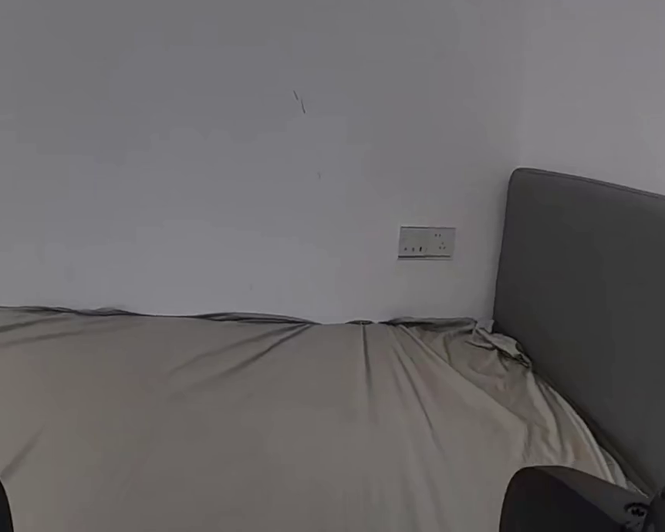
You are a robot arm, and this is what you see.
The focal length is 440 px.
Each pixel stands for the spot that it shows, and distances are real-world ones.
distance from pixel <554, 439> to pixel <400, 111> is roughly 93.0 centimetres
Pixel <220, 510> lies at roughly 60.5 centimetres from the camera.
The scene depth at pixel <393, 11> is 112.7 centimetres.
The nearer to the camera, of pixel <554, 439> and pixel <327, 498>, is pixel <327, 498>.
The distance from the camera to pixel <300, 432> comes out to 82.6 centimetres.
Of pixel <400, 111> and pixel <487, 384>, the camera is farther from pixel <400, 111>.
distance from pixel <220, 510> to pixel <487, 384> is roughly 71.3 centimetres
